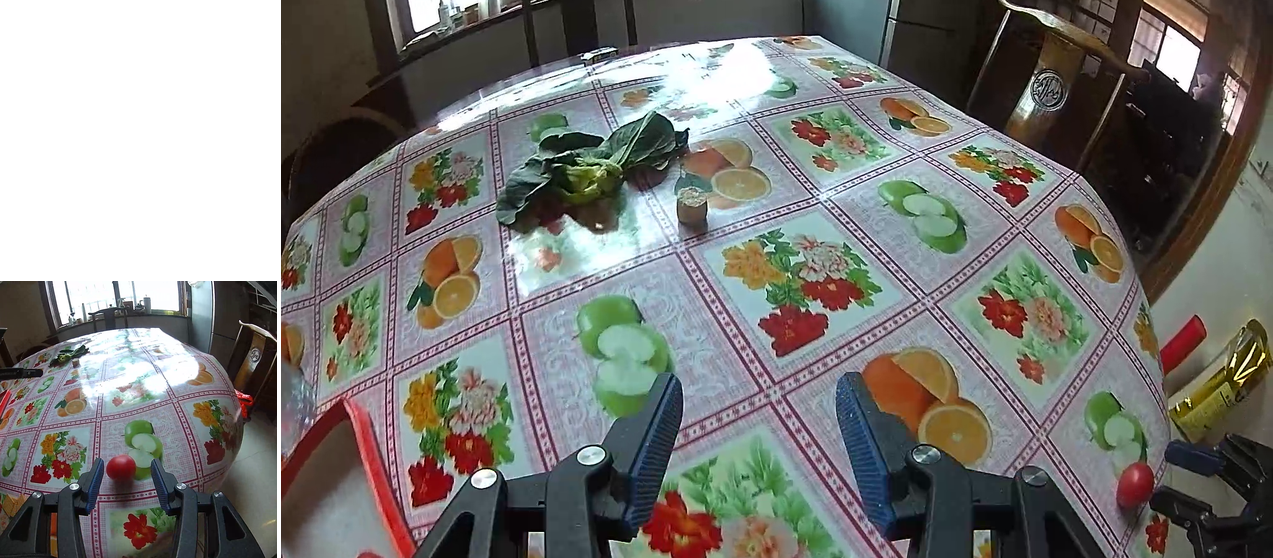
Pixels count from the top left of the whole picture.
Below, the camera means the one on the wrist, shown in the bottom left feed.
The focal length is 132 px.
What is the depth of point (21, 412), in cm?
26.5
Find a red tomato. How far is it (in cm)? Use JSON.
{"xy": [121, 468], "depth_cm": 13.2}
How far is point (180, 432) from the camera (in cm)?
15.8
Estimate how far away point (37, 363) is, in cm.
45.8
